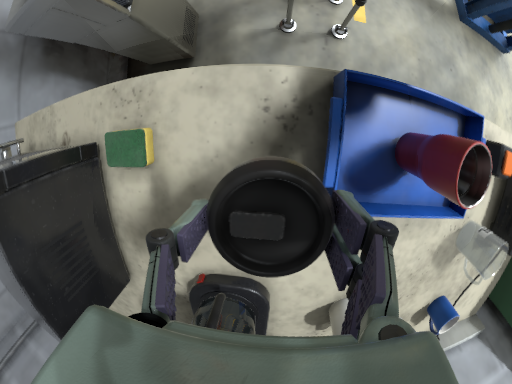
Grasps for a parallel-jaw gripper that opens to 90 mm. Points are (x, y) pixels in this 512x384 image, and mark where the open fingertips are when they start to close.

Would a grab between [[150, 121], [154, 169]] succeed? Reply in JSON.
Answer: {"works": false, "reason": "off_balance"}

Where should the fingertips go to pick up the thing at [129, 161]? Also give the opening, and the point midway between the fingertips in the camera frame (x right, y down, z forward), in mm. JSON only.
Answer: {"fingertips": [[129, 123], [133, 169]], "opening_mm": 84, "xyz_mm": [-227, -82, 324]}

